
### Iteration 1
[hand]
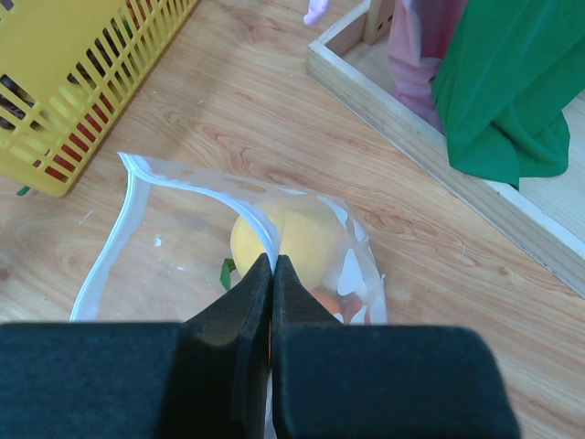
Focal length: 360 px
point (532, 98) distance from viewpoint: 37 cm

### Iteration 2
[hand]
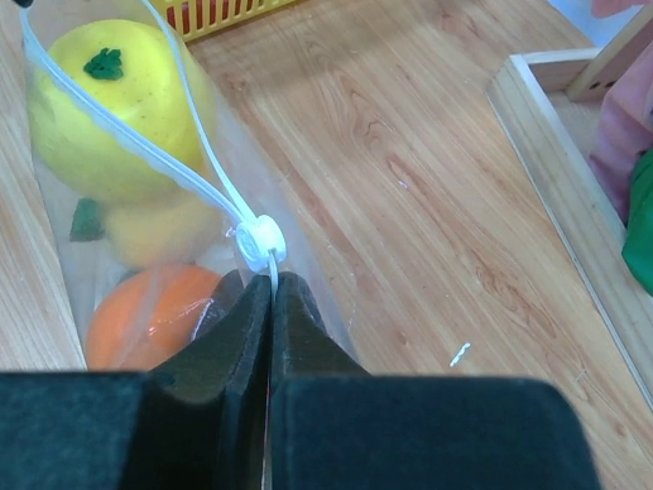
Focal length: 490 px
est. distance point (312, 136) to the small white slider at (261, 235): 32 cm
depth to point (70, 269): 34 cm
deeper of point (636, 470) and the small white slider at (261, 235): point (636, 470)
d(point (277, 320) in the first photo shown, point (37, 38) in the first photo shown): 35 cm
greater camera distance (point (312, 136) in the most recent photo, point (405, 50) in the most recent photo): point (405, 50) in the most recent photo
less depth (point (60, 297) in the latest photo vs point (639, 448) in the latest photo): point (60, 297) in the latest photo
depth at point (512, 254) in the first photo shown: 39 cm
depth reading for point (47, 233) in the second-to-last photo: 41 cm
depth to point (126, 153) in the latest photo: 17 cm
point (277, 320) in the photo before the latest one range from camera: 8 cm
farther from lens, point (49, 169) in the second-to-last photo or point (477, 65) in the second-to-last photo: point (49, 169) in the second-to-last photo
